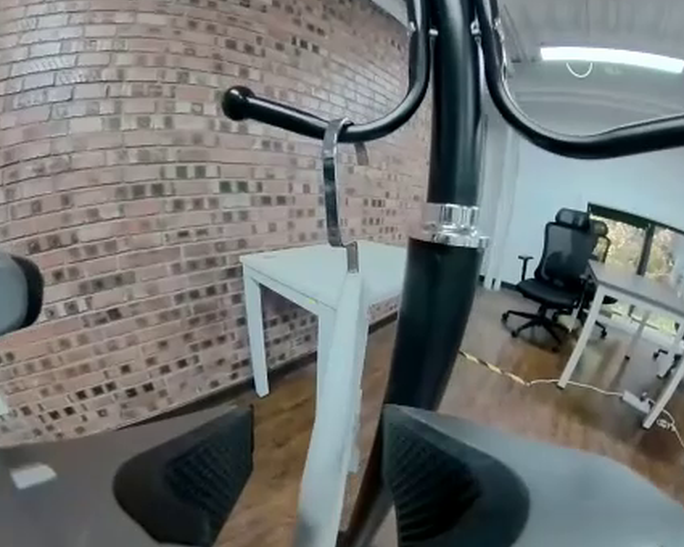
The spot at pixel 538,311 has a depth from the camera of 77 in.
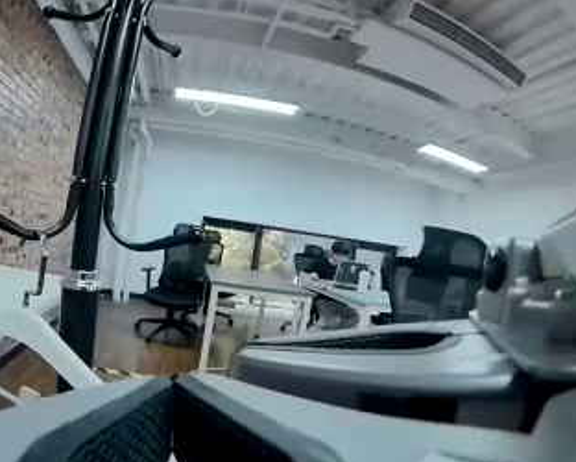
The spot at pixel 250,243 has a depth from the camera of 166 in.
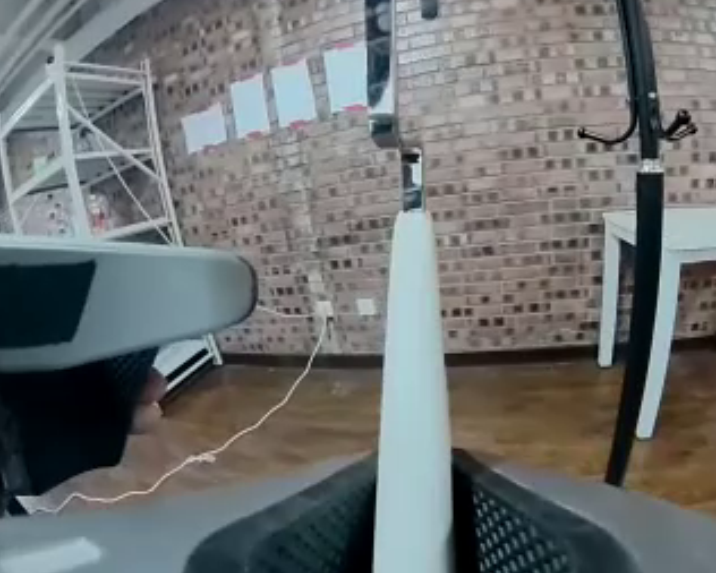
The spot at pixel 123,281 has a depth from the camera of 3 in.
